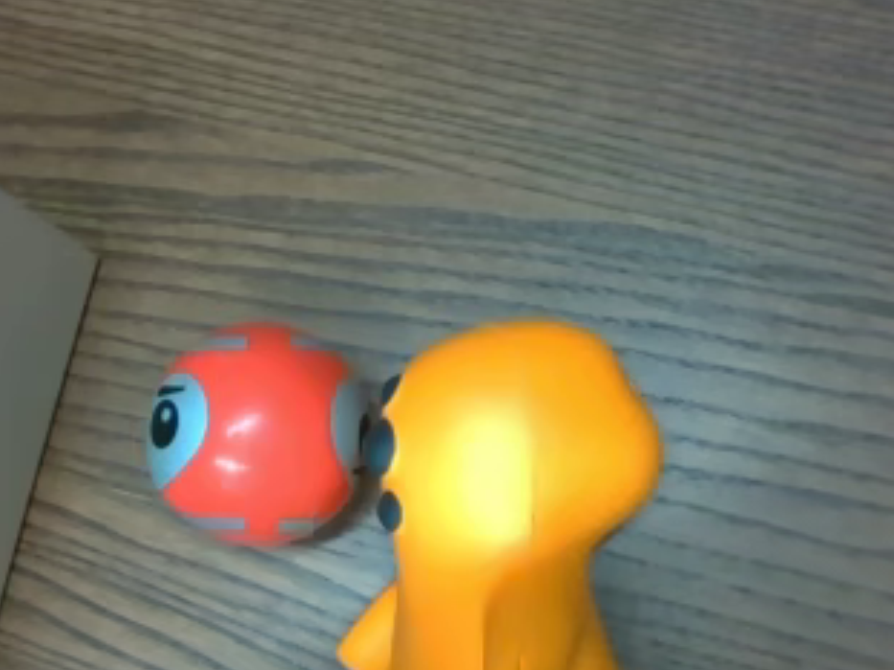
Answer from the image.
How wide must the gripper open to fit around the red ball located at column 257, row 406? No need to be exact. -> 5 centimetres
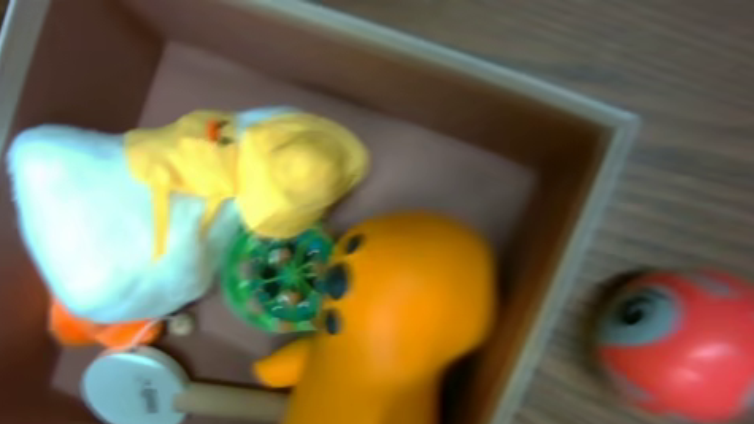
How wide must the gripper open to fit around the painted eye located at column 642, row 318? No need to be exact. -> 3 centimetres
